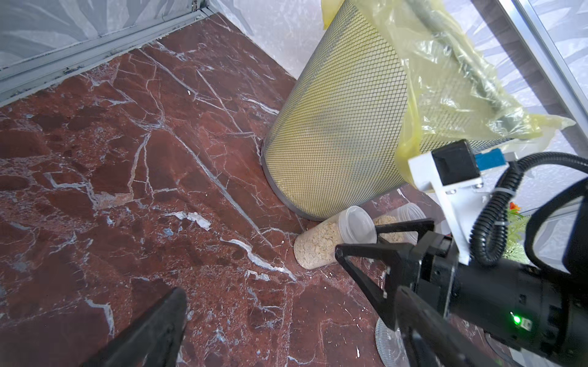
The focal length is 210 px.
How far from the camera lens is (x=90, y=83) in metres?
0.27

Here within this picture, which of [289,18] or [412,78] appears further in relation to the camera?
[289,18]

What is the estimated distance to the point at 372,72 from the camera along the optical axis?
20.8cm

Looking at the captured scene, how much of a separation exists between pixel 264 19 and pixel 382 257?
60.6 cm

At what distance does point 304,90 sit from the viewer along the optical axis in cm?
28.0

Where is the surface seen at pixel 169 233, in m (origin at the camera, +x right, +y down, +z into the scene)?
(-0.146, 0.057, 0.244)

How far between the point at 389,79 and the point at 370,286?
0.19 meters

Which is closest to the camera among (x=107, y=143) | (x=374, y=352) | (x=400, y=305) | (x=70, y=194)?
(x=400, y=305)

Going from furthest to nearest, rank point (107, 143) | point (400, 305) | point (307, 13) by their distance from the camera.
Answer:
point (307, 13) → point (107, 143) → point (400, 305)

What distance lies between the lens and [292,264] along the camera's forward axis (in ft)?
1.04

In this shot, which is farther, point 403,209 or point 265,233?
point 403,209

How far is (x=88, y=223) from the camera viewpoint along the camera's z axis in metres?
0.21

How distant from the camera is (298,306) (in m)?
0.29

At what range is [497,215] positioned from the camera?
0.15 m

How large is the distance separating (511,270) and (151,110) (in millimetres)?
429

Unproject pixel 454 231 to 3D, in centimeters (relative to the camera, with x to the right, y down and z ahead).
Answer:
(13.1, 3.7, 16.7)

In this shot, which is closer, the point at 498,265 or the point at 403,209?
the point at 498,265

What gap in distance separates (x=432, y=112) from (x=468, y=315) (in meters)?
0.16

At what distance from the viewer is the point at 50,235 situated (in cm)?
19.1

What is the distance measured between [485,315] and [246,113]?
1.354ft

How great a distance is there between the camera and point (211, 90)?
1.259ft

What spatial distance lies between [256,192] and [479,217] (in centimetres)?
27.4

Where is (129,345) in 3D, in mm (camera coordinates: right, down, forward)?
(-48, 44, 60)
